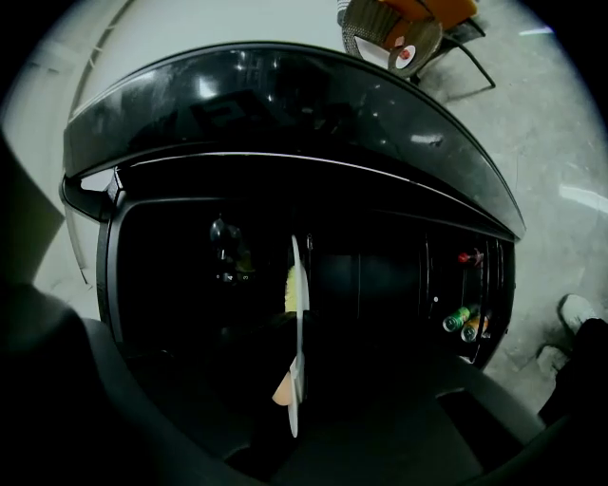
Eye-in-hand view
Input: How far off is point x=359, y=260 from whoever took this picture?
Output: around 399 millimetres
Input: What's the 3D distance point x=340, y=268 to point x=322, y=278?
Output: around 59 millimetres
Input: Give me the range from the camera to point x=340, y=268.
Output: around 389 millimetres
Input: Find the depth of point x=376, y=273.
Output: around 406 millimetres
